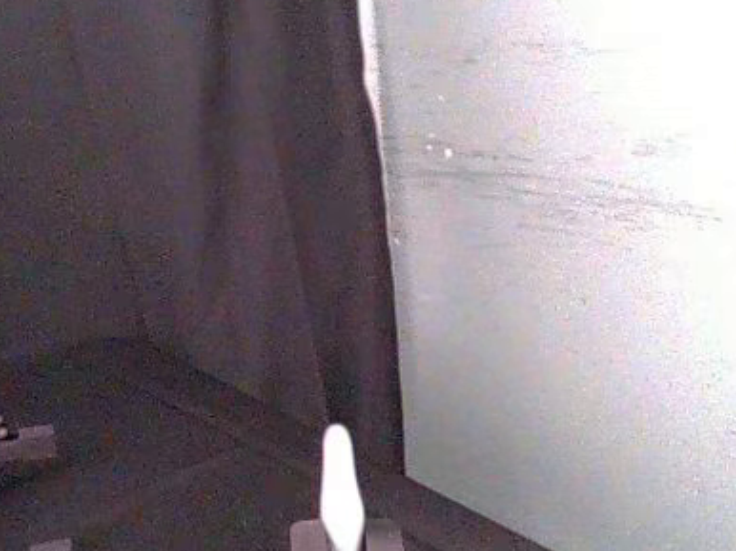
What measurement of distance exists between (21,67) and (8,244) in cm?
18.7

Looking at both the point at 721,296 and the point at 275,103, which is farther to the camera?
the point at 275,103

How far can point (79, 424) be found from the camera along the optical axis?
2.176ft

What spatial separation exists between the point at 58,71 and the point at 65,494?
0.434 m

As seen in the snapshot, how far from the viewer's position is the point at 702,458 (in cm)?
71.9

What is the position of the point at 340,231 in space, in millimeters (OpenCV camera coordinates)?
(-34, -52, 889)

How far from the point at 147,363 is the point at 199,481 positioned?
0.251 m

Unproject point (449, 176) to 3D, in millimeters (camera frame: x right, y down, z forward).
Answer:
(88, -110, 839)

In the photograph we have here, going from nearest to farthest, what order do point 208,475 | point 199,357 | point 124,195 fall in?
1. point 208,475
2. point 124,195
3. point 199,357

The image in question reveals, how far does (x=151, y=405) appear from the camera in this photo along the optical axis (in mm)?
690

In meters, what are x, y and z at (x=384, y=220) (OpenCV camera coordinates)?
(0.018, -0.066, 0.892)

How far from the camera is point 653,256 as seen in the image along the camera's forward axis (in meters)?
0.700

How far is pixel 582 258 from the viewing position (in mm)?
750

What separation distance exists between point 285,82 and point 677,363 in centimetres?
49.2

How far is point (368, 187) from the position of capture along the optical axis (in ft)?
2.871

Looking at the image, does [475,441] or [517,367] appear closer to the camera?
[517,367]

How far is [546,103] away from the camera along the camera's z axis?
730mm

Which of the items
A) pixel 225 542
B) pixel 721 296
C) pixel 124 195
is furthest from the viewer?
pixel 124 195

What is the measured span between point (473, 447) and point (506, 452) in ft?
0.154

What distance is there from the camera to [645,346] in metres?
0.729

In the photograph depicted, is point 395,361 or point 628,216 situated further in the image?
point 395,361

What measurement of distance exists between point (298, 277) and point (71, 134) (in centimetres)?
31.1

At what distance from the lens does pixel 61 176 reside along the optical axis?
78.1cm
